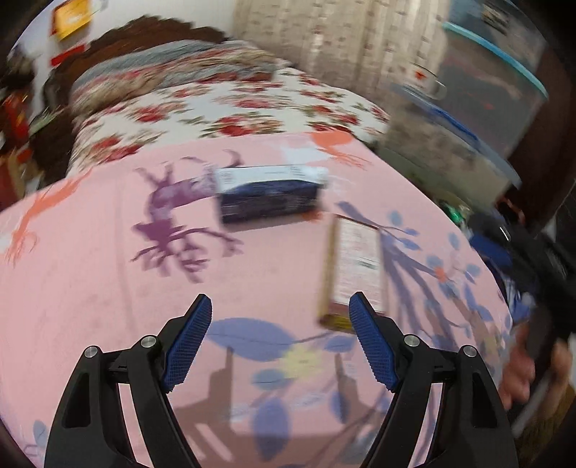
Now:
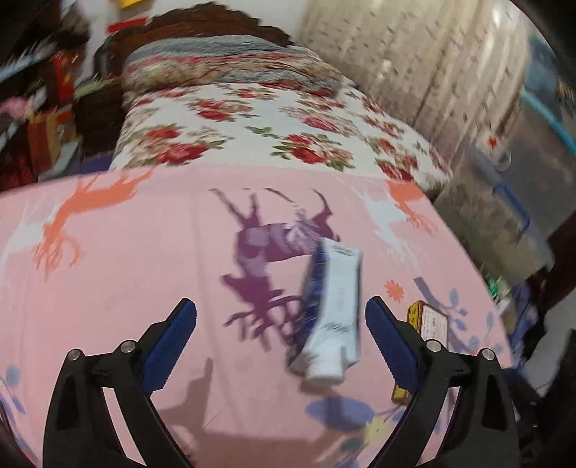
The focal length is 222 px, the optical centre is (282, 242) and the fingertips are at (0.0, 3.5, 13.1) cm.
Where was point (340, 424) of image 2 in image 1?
[250, 351]
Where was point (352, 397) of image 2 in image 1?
[264, 319]
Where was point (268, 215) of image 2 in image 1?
[180, 176]
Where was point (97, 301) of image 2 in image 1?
[46, 270]
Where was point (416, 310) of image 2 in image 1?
[333, 225]
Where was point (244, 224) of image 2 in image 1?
[158, 186]
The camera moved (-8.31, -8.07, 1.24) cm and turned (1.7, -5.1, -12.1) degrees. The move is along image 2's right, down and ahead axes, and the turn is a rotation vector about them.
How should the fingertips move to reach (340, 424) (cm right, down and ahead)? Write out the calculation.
Match in image 1: (250, 351)
Lens distortion: too large to triangulate
Estimated depth ≈ 14.5 cm
Right of the camera ≈ 5.2 cm
Down from the camera ≈ 16.5 cm
Offset = (right, down, depth) - fingertips = (5.2, 16.5, 14.5) - (0.0, 3.5, 13.1) = (5.2, 13.0, 1.4) cm
Between the fingers? no
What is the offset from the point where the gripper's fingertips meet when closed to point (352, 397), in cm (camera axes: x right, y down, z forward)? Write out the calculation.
Match in image 1: (264, 319)
Lens distortion: too large to triangulate
Estimated depth ≈ 16.4 cm
Right of the camera ≈ 6.6 cm
Down from the camera ≈ 14.8 cm
Offset = (right, down, depth) - fingertips = (6.6, 14.8, 16.4) - (0.0, 3.5, 13.1) = (6.6, 11.3, 3.3) cm
Between the fingers? no
